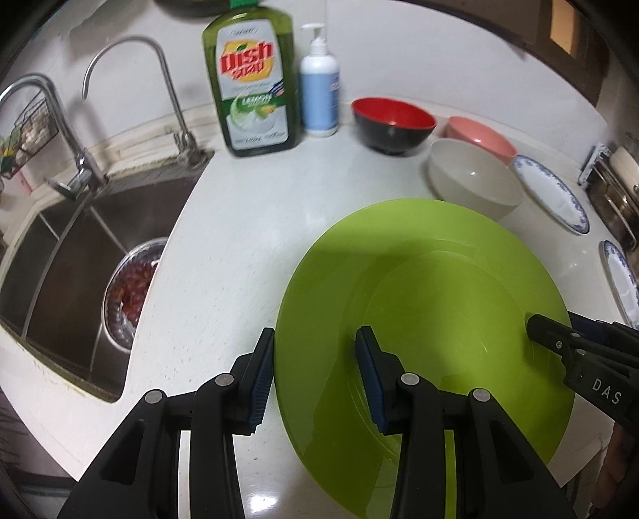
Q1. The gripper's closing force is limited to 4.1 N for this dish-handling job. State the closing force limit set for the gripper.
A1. The gripper's closing force limit is 4.1 N.

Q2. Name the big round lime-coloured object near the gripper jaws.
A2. A large plate

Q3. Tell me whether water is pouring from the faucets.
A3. No, no water is pouring from the faucets.

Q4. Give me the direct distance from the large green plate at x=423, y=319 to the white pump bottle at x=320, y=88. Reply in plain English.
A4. ~30 cm

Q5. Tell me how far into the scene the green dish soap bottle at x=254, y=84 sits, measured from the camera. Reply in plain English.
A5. Its depth is about 21 cm.

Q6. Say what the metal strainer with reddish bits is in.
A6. The metal strainer is in the sink.

